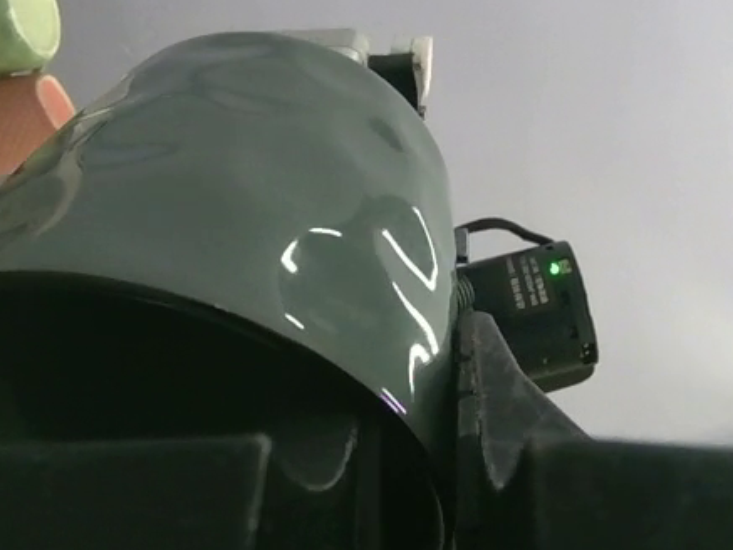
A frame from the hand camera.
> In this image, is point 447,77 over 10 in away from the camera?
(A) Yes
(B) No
A
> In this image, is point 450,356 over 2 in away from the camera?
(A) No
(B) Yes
B
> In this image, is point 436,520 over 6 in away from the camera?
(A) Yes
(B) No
B
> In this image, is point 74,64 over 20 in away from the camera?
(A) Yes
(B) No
A
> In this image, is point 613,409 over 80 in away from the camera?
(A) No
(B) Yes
A
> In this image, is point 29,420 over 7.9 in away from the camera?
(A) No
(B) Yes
A
